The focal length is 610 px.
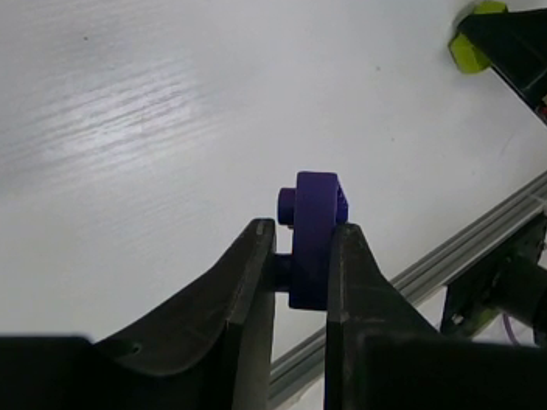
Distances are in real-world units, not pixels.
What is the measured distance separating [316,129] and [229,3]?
10.5 cm

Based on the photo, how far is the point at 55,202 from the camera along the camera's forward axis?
0.908 ft

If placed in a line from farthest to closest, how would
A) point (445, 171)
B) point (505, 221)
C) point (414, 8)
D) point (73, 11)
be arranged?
point (505, 221) > point (445, 171) > point (414, 8) > point (73, 11)

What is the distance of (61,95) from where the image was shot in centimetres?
25.7

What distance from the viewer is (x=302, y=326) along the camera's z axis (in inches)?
17.68

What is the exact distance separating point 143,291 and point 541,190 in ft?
1.613

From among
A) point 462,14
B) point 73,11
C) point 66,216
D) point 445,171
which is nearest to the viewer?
point 73,11

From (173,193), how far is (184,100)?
0.049 m

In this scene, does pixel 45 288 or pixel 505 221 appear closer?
pixel 45 288

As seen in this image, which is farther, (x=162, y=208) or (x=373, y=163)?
(x=373, y=163)

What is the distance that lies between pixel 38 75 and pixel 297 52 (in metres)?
0.142

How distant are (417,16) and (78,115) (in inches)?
9.19

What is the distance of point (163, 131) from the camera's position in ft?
0.980

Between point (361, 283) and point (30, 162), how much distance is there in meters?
0.199

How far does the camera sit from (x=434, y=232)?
1.743 feet

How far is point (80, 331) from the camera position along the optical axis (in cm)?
31.6

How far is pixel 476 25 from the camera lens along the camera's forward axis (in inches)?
15.95

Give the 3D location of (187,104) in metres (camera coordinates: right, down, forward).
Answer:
(-0.042, -0.049, 0.301)

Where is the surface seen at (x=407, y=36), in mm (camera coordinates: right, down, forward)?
(89, -112, 393)

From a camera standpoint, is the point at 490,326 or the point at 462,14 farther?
the point at 490,326

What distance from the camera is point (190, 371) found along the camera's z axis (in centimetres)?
6.3

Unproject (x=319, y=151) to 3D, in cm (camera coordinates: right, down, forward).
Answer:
(2.9, -3.4, 38.2)

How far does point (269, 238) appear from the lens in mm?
133
